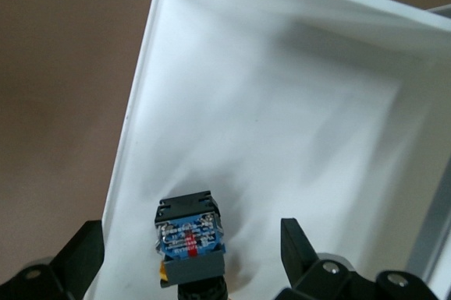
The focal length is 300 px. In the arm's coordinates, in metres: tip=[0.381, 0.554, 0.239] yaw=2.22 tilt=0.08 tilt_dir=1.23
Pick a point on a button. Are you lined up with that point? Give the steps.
Button: at (190, 237)
Going straight down, the gripper lands at: (192, 212)
Error right in the image ≈ -0.001 m
Error up in the image ≈ -0.013 m
Image right, in the arm's axes = (cos(yaw), sin(yaw)) = (cos(2.22), sin(2.22)) = (-0.605, 0.797)
Image up, in the arm's axes = (-sin(yaw), cos(yaw)) = (-0.797, -0.605)
Move = error right × image right + error up × image up = -0.001 × (-0.605, 0.797) + (-0.013) × (-0.797, -0.605) = (0.011, 0.007) m
Target = tip + move = (0.381, 0.554) + (0.011, 0.007) = (0.392, 0.561) m
Length of the move = √(0.011² + 0.007²) = 0.013 m
Lined up (within 0.02 m)? 0.013 < 0.02, so yes
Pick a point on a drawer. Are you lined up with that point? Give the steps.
Drawer: at (273, 97)
Going straight down, the gripper lands at: (192, 212)
Error right in the image ≈ 0.053 m
Error up in the image ≈ 0.063 m
Image right, in the arm's axes = (cos(yaw), sin(yaw)) = (cos(2.22), sin(2.22)) = (-0.605, 0.797)
Image up, in the arm's axes = (-sin(yaw), cos(yaw)) = (-0.797, -0.605)
Move = error right × image right + error up × image up = 0.053 × (-0.605, 0.797) + 0.063 × (-0.797, -0.605) = (-0.082, 0.004) m
Target = tip + move = (0.381, 0.554) + (-0.082, 0.004) = (0.299, 0.558) m
Length of the move = √((-0.082)² + 0.004²) = 0.082 m
Lined up (within 0.02 m)? 0.082 ≥ 0.02, so no
